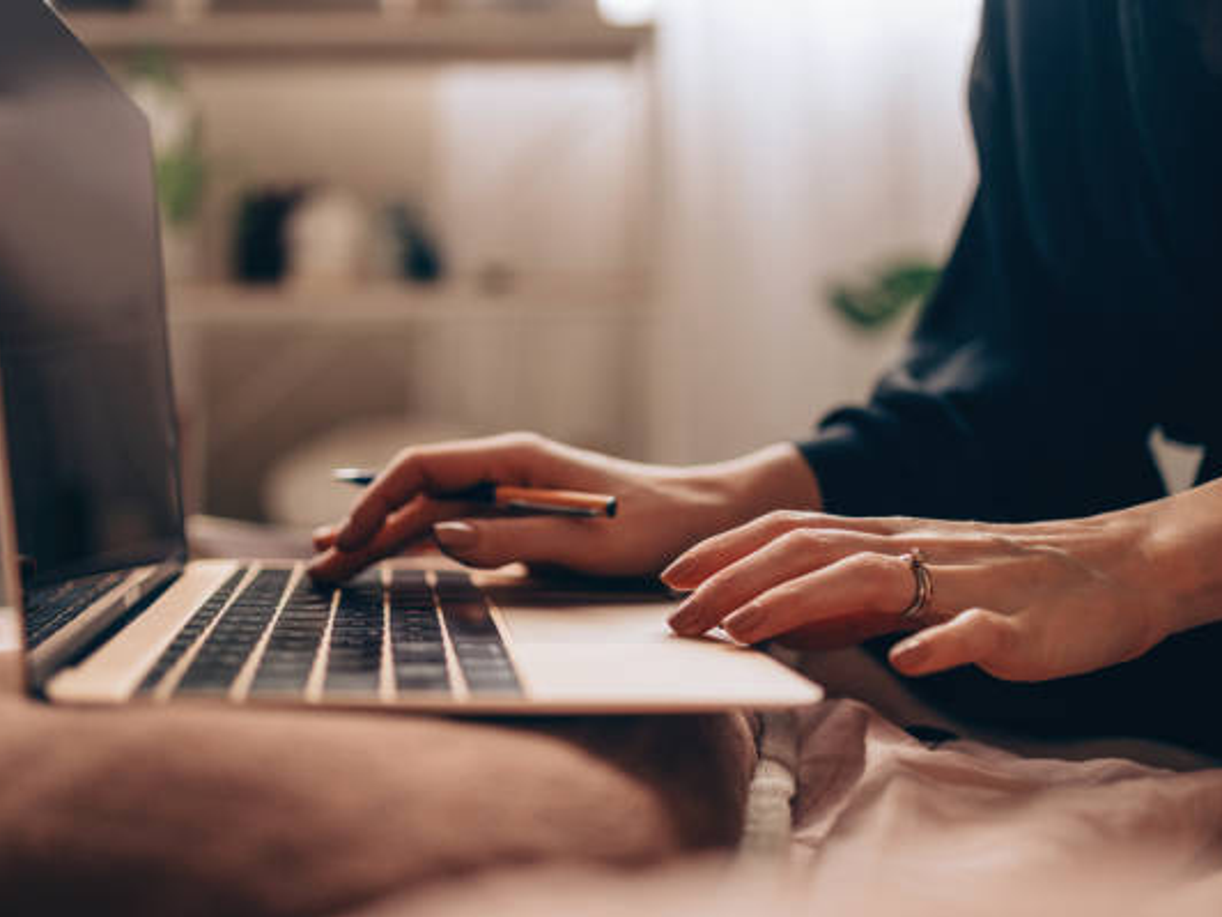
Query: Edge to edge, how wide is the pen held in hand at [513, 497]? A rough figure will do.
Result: 1 centimeter.
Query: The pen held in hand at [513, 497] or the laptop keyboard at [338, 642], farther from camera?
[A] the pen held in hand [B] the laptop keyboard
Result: A
